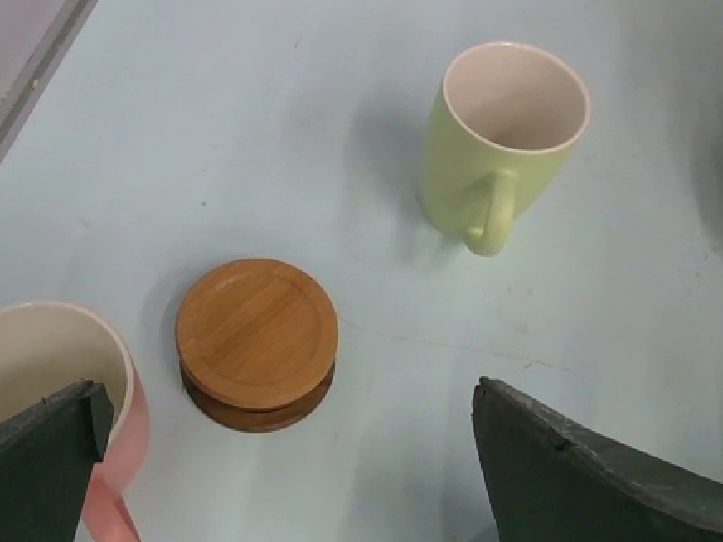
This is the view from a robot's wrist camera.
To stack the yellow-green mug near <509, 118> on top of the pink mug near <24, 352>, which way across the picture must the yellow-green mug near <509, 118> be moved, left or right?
left
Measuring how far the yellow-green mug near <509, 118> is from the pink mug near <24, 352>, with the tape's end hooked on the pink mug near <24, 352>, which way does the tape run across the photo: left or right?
right
